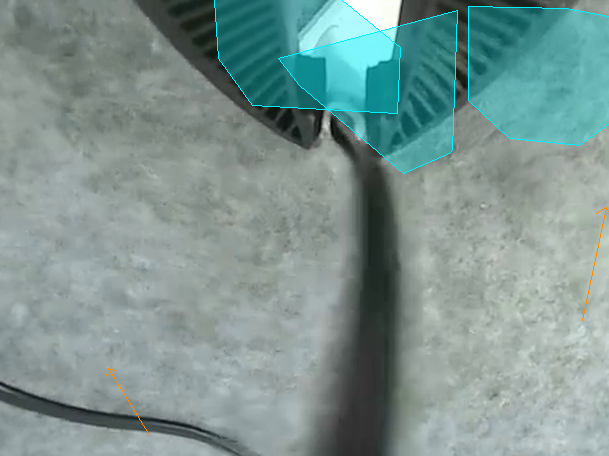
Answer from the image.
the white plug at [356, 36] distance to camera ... 6.4 inches.
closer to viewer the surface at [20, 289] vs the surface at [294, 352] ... The surface at [20, 289].
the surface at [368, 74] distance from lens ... 4.6 inches.
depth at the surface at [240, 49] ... 3.9 inches.
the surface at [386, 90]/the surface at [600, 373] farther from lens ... The surface at [600, 373].
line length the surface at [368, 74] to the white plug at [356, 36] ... 2.0 inches.
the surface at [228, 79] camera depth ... 4.1 inches.
